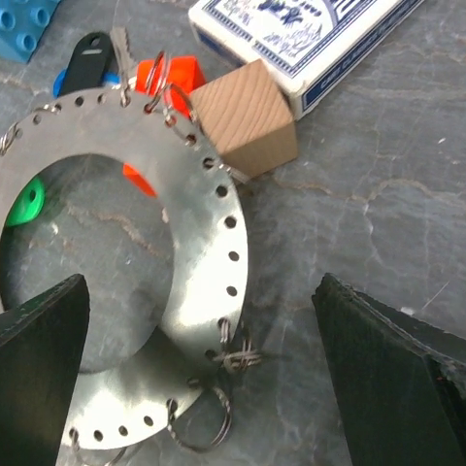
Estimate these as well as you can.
Suppose the gripper grabbed at its current spot and missed the small teal block at pixel (x=7, y=23); from the camera's view, was the miss to the left or right of the small teal block at pixel (x=7, y=23)? Answer: Right
If a line-scan sensor read this frame column by column starting from the right edge, which would it capture first, the small teal block at pixel (x=7, y=23) or the tan block at pixel (x=244, y=114)? Answer: The tan block
After rotating the image 180 degrees, would the tan block at pixel (x=244, y=114) be shown higher than the small teal block at pixel (x=7, y=23)? Answer: Yes
